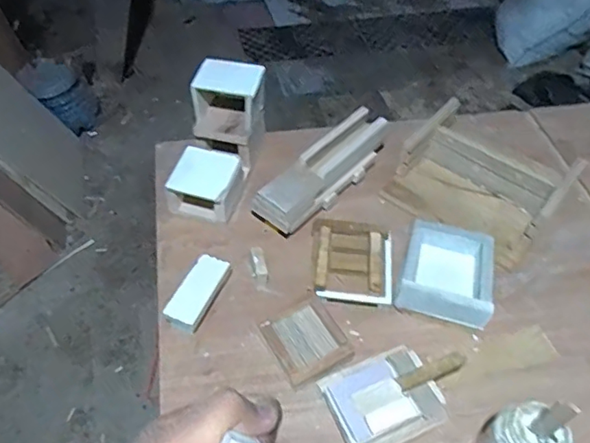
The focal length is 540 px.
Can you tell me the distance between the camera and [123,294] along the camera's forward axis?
1634 millimetres

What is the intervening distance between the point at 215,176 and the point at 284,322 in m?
0.28

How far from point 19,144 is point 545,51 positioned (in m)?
2.23

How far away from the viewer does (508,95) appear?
2.40m

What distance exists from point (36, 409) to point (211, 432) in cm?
138.3

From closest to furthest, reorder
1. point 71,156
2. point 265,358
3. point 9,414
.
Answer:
1. point 265,358
2. point 9,414
3. point 71,156

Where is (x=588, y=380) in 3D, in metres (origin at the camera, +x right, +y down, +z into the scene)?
(0.408, 0.221, 0.791)

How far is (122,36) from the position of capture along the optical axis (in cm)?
201.5

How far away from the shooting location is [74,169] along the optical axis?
196.4 cm

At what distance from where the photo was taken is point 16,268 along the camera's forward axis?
1.61 m

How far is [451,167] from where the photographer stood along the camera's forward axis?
3.344 feet

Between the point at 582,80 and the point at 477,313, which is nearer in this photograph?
the point at 477,313

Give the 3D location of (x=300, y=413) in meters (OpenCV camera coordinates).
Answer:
(0.007, 0.260, 0.741)

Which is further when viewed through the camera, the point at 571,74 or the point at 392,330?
the point at 571,74

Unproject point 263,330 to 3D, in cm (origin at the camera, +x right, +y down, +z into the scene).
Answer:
(-4.6, 15.8, 78.9)

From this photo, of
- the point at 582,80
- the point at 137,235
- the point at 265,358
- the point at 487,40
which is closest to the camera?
the point at 265,358

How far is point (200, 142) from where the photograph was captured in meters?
0.97

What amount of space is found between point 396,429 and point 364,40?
224.4 cm

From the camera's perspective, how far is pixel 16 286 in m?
1.61

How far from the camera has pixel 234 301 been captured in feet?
2.76

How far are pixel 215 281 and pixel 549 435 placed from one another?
469 millimetres

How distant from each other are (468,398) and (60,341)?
1.20 meters

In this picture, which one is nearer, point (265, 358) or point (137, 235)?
point (265, 358)
